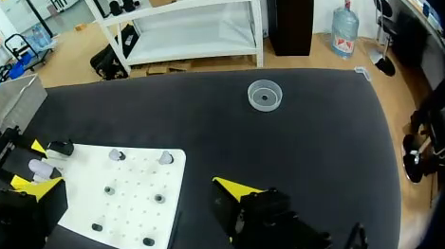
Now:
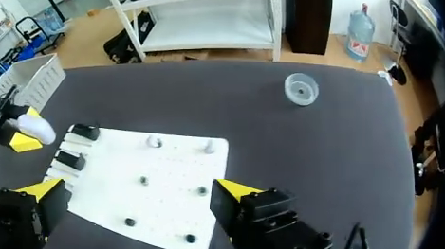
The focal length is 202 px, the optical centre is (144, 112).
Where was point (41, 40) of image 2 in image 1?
[29, 57]
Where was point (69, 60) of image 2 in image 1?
[56, 77]
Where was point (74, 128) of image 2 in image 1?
[51, 145]
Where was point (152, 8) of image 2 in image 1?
[135, 21]
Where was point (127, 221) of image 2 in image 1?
[94, 226]
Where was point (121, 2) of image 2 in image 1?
[105, 17]
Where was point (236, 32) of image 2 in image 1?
[219, 40]
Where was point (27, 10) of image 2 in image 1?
[16, 27]
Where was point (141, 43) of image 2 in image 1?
[126, 56]
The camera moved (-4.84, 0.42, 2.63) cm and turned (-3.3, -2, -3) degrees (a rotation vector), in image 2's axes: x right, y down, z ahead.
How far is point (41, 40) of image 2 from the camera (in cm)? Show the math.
In image 1: (29, 57)
Lens distortion: too large to triangulate
Depth ≈ 306.3 cm
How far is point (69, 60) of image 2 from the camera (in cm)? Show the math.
In image 1: (56, 77)
Lens distortion: too large to triangulate
Depth ≈ 246.2 cm
